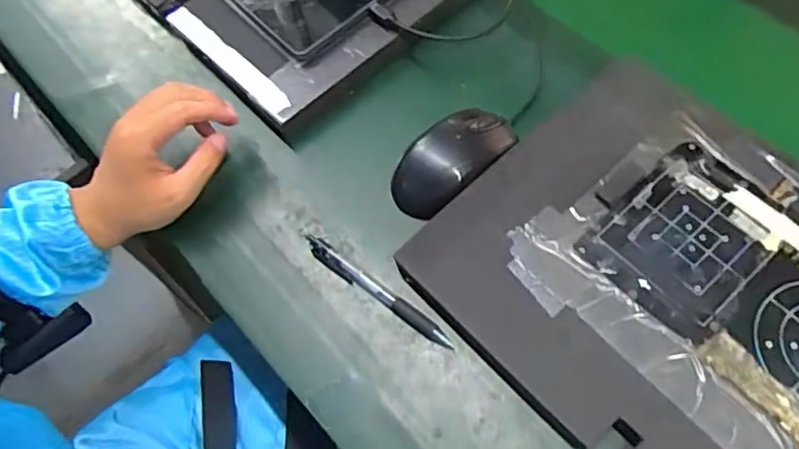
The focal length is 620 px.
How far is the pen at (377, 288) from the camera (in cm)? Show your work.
Opposite edges: (304, 237), (454, 348)
Real size parallel to the image plane: about 14.1 cm
Size in the image = sqrt((454 - 304)^2 + (348 - 237)^2) = 187 px
Distance from the camera = focal length * real size / size in the image = 620 * 14.1 / 187 = 46.7 cm
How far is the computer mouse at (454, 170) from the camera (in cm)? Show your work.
Opposite edges: (398, 208), (502, 116)
Real size parallel to the image plane: about 11.4 cm
Size in the image = sqrt((502 - 398)^2 + (208 - 116)^2) = 139 px
Distance from the camera = focal length * real size / size in the image = 620 * 11.4 / 139 = 50.8 cm
